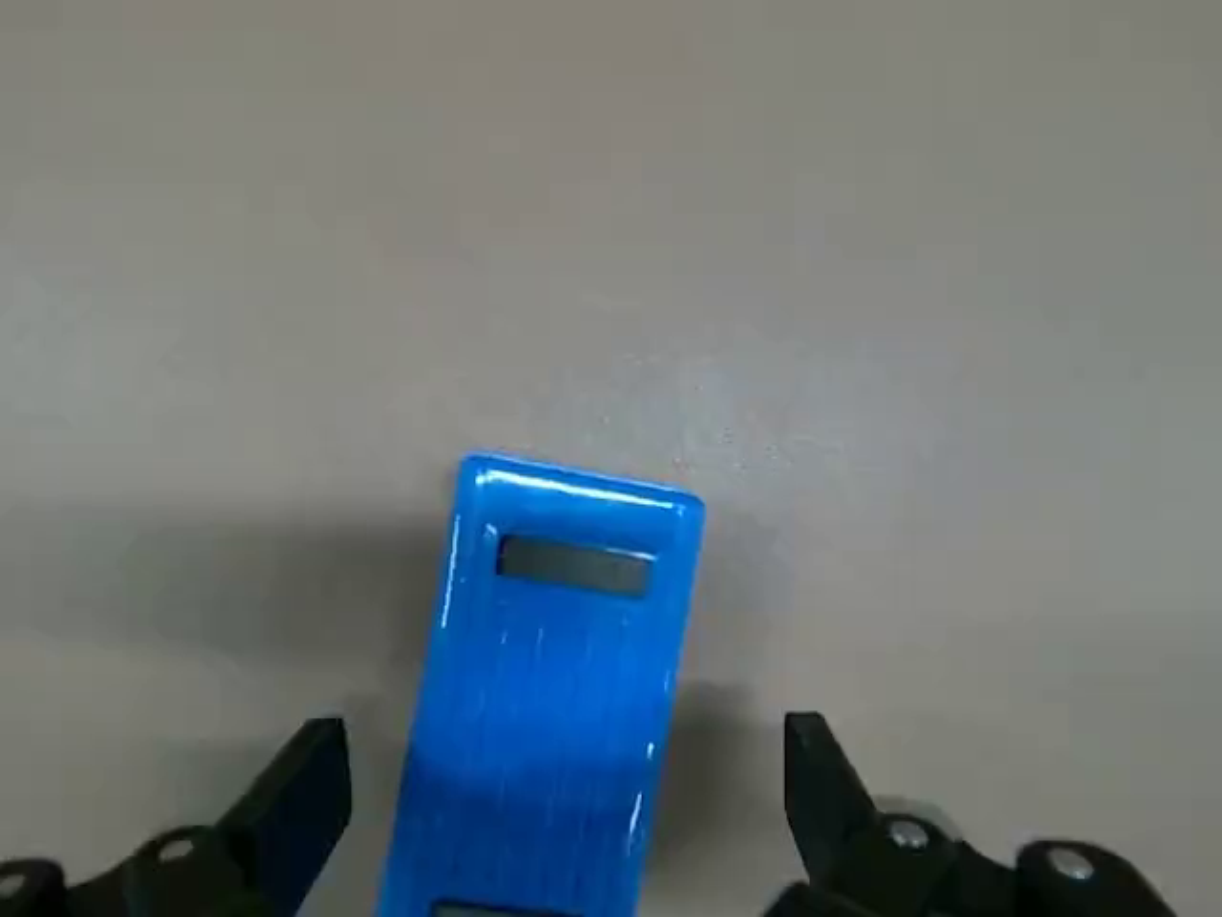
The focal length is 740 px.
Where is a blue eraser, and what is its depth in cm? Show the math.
Position in the image: (527, 791)
Endpoints: (423, 682), (667, 727)
Size in pixels = √((667 - 423)² + (727 - 682)²) = 248 px
Actual size ≈ 5.0 cm
Depth = focal length · actual size / size in pixels = 740 · 5.0 / 248 = 14.9 cm
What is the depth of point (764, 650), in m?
0.180
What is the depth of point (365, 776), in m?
0.175
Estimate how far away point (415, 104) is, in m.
0.183
